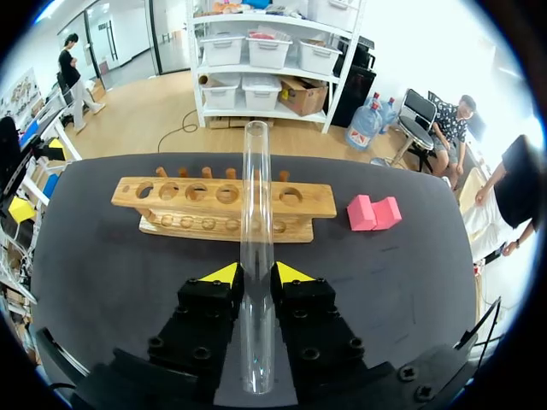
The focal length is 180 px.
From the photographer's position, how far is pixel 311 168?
1.009ft

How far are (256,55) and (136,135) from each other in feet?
4.567

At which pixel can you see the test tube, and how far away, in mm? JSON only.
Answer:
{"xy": [255, 213], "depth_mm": 110}

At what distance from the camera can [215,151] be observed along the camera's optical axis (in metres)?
1.354

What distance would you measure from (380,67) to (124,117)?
3036mm

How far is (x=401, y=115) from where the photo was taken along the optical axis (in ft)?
3.157

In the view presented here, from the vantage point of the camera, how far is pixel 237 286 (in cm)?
8.8

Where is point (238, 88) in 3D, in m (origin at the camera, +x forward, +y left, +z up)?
(1.340, 0.203, 0.953)

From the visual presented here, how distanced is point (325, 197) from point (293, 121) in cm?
164.1

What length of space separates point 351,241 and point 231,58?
132.1cm

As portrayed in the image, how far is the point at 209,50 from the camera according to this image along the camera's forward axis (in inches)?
34.51

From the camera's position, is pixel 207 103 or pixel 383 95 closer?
pixel 207 103

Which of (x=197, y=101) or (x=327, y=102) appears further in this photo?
(x=327, y=102)

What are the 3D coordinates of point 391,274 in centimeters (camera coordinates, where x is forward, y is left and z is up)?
(21.4, -20.3, -12.0)

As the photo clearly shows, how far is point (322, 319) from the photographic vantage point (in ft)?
0.201

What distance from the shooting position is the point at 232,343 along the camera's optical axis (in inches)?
6.25

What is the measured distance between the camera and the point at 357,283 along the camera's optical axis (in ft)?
0.682

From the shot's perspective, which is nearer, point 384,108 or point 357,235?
point 357,235
